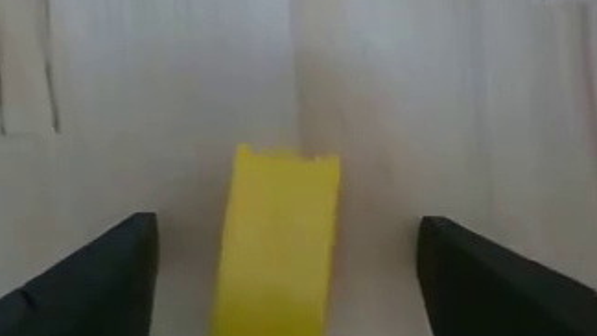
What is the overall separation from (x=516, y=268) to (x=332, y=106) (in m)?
0.041

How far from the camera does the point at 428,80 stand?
0.110 metres

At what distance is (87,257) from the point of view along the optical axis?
0.083 metres

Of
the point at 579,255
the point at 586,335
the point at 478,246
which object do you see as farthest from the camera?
the point at 579,255

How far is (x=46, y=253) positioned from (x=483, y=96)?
0.278 feet

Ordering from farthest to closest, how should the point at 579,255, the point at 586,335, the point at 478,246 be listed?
the point at 579,255
the point at 478,246
the point at 586,335

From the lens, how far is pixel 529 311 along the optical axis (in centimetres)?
7.7

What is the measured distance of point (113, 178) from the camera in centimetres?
10.7

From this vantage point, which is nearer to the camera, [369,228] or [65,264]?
[65,264]

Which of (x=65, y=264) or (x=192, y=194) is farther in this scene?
(x=192, y=194)

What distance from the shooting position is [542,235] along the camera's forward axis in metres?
0.115

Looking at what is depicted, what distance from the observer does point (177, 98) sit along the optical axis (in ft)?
0.349

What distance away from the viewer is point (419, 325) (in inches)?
4.52

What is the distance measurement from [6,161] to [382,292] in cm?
7.3

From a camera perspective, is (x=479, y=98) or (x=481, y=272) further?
(x=479, y=98)

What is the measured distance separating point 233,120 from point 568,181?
6.2cm

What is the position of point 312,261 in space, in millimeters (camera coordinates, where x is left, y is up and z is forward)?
(-2, -14, 92)

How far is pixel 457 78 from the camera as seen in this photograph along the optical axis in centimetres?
11.0

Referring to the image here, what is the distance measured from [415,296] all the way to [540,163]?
3.3cm

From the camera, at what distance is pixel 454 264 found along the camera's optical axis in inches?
3.74

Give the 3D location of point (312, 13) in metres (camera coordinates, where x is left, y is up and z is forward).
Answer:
(-0.002, 0.028, 0.107)

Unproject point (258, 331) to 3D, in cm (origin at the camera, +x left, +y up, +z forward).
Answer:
(0.6, -2.5, 9.2)
